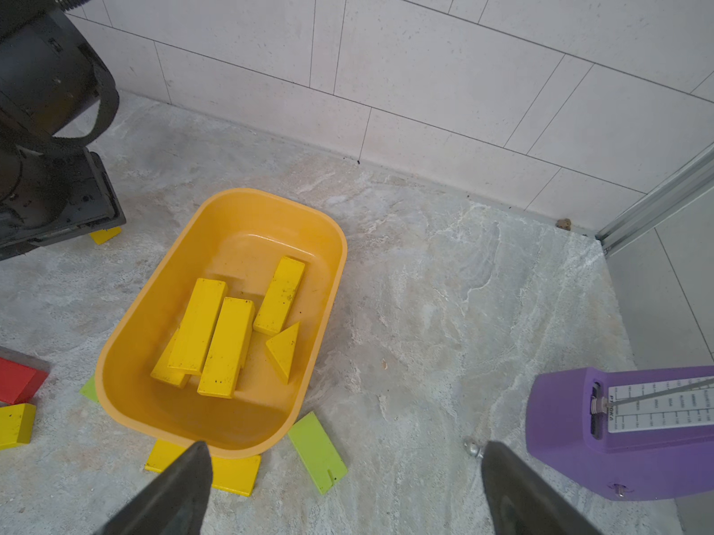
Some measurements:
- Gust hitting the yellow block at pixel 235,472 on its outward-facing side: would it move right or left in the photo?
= right
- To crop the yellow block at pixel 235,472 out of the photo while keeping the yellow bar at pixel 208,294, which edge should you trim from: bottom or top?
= bottom
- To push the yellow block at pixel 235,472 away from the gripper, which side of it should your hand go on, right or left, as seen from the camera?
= right
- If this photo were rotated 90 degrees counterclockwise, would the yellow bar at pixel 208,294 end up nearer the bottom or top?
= bottom
